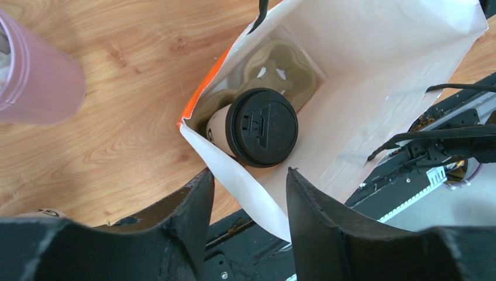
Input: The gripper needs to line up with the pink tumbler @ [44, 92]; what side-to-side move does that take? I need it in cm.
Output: left 20.4
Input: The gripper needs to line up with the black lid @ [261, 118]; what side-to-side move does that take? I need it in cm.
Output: right 1.1
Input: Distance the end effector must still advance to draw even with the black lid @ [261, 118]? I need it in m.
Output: 0.120
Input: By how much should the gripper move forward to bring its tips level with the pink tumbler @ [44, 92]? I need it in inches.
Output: 4.4
